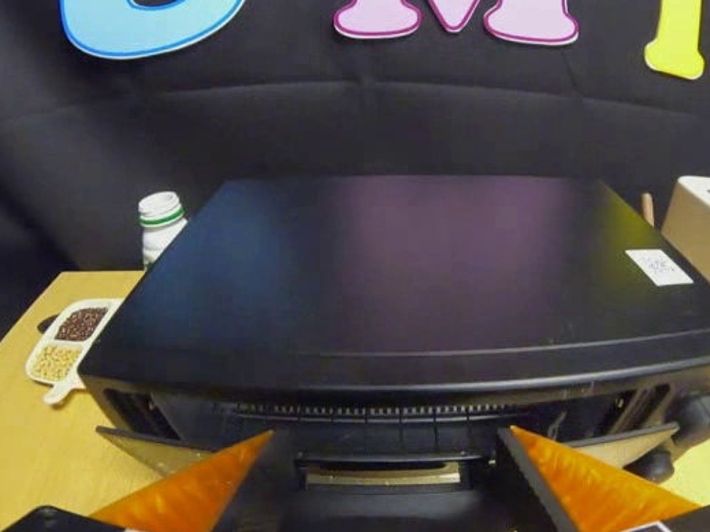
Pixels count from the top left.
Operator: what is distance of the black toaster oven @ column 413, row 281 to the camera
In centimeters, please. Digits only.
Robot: 21.8
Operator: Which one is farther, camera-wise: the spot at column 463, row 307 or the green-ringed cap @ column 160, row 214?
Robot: green-ringed cap @ column 160, row 214
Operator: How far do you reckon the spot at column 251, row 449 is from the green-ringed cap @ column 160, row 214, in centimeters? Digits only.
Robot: 33.9
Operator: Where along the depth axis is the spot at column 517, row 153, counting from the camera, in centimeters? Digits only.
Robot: 64.0
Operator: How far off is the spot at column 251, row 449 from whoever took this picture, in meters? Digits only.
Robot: 0.136
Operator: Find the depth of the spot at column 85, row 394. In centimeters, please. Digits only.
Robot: 37.3
